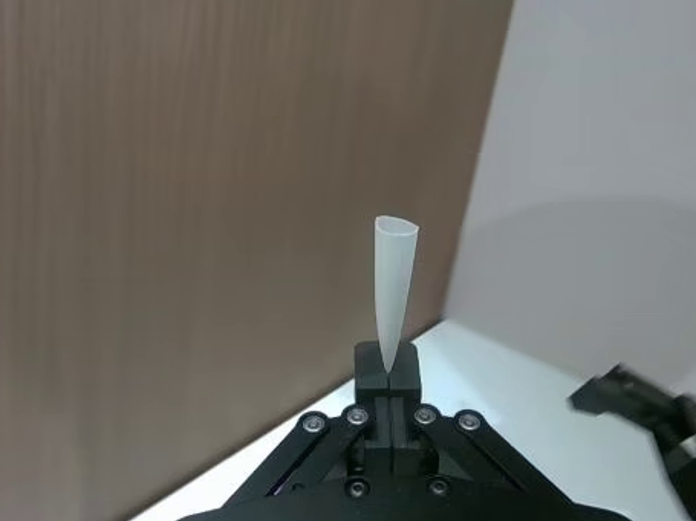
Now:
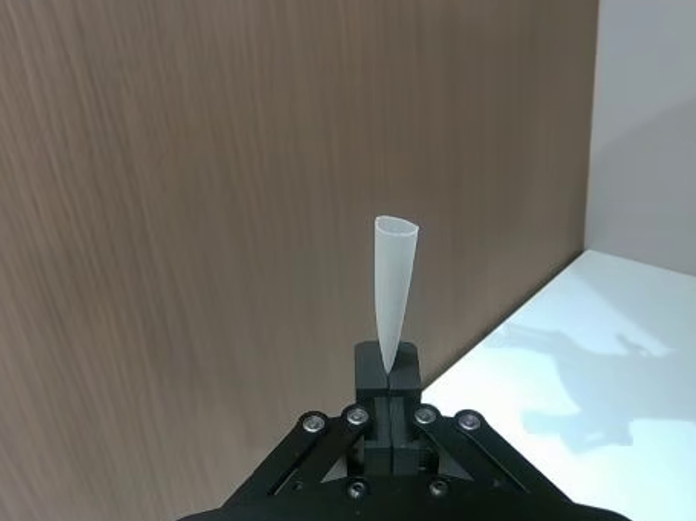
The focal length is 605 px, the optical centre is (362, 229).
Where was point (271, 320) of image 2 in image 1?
[142, 332]
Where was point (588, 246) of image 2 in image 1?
[446, 316]
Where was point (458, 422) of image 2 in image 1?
on the gripper
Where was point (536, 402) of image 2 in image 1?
hidden
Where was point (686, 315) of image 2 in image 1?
[521, 391]
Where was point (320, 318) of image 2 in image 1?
[190, 339]
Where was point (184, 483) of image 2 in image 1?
[13, 489]
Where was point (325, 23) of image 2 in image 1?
[253, 62]
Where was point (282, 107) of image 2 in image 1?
[197, 129]
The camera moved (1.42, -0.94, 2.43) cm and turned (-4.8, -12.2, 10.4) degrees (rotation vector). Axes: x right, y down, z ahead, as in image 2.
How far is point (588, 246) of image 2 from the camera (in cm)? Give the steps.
In image 1: (446, 316)
Lens distortion: small
Corrected for the turn = (446, 316) rotated by (4.8, 12.2, -10.4) degrees = (592, 239)
Parallax in y = 239 - 246 = -7 px, too small to triangulate
Depth ≈ 79.9 cm
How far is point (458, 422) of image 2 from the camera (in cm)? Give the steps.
In image 1: it moves with the camera, so can't triangulate
Depth ≈ 15.7 cm
